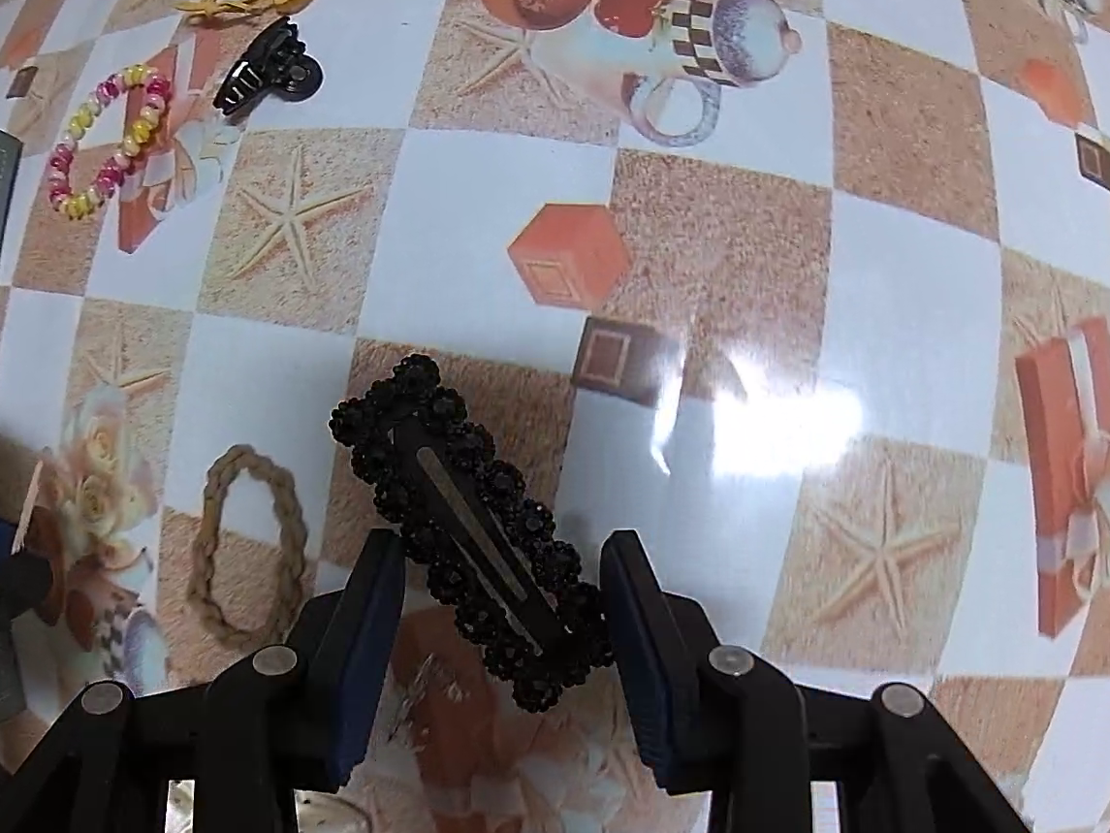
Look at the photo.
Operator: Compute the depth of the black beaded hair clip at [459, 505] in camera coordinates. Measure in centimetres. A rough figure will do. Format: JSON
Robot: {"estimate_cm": 12}
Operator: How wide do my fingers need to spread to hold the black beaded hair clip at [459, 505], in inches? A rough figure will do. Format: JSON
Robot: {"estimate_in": 1}
